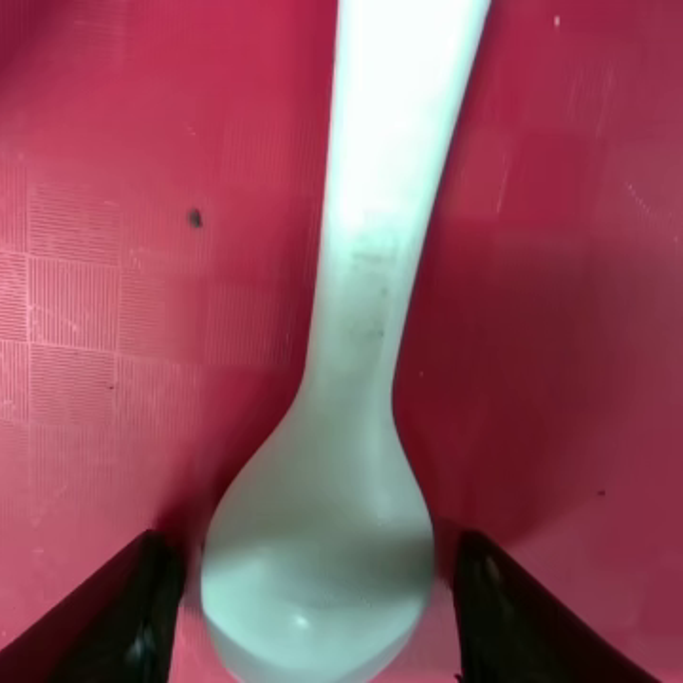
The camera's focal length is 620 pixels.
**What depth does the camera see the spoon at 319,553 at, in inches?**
~3.5 inches.

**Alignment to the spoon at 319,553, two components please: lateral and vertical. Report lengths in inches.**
Right 0.0 inches; up 0.2 inches.

